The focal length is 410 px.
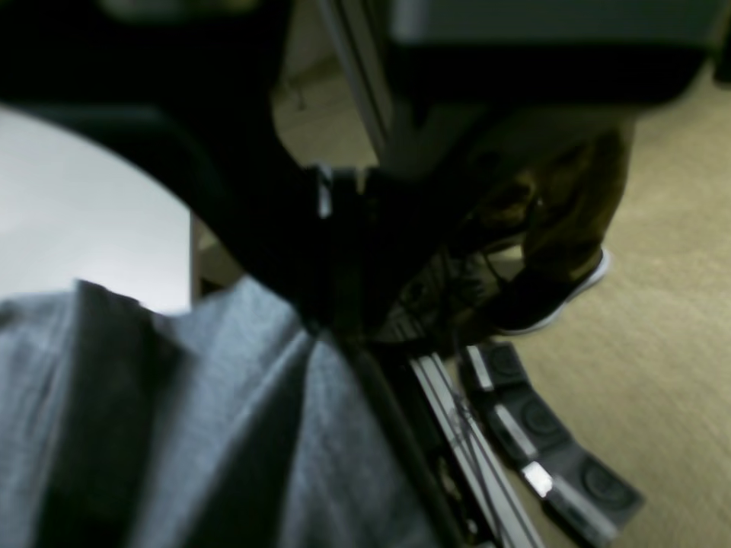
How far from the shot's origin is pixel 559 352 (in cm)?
87.4

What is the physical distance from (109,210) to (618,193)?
2.558 ft

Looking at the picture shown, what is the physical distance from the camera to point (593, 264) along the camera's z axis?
90.1 cm

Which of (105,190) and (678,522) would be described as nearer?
(105,190)

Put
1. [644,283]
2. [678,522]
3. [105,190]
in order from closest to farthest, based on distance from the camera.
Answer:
[105,190] → [678,522] → [644,283]

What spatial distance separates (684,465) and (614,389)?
0.149m

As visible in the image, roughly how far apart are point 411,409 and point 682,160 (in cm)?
92.3

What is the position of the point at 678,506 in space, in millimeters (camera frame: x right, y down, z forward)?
(475, 355, 663)

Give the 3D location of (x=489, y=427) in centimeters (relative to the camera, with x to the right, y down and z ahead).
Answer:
(23.6, 29.2, 80.3)

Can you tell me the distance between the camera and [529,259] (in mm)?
905

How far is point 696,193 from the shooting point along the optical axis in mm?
1021

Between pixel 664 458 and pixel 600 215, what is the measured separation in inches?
16.21

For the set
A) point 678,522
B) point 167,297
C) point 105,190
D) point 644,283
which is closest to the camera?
point 167,297

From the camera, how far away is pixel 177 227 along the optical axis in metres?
0.229

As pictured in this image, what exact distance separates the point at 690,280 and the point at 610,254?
149 mm

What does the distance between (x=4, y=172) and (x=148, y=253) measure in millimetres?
349

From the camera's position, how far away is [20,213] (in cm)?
32.4

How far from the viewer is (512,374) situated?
85.5cm

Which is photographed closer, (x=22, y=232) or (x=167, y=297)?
(x=167, y=297)

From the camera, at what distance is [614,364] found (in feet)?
2.716

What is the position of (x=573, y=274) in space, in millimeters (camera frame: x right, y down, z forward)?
(427, 1, 887)

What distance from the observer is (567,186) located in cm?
70.8
